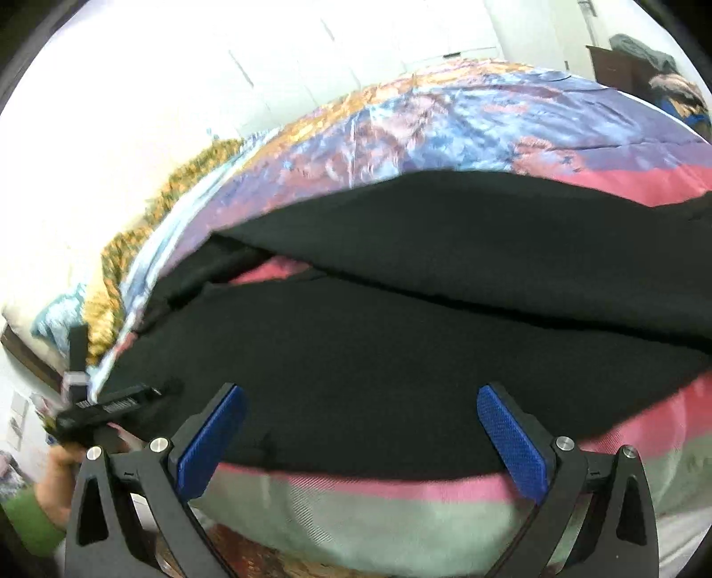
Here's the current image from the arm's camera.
What's the distance from my viewpoint to the multicoloured sheet near (445, 116) in cm? Digits only. Answer: 36.7
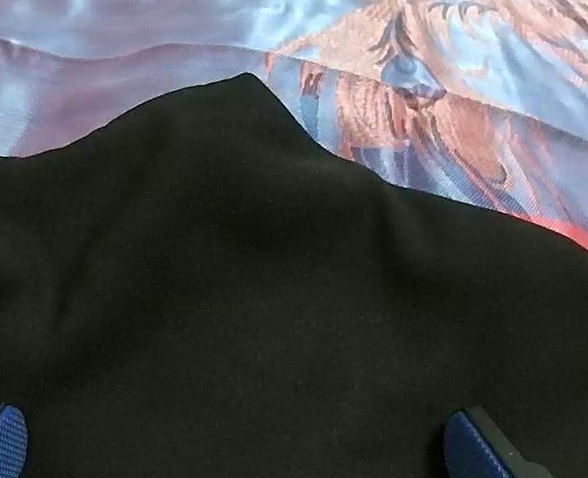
What's the distance from my viewpoint to the spot at (450, 128) in cm? Digits only. Answer: 19.2
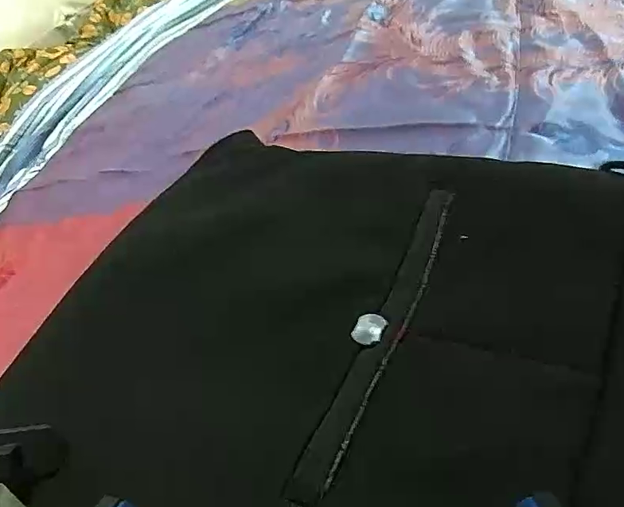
What's the distance from my viewpoint to the spot at (380, 9) in cm? Digits only. Answer: 58.9
